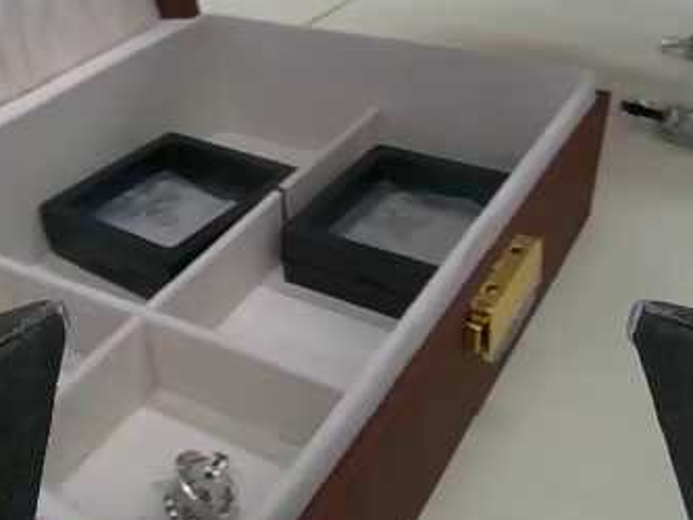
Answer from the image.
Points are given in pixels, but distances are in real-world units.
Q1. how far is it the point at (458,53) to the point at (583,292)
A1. 0.093 m

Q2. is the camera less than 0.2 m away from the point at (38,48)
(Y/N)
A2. N

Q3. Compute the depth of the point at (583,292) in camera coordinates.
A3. 0.273 m

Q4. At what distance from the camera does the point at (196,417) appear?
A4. 0.223 m

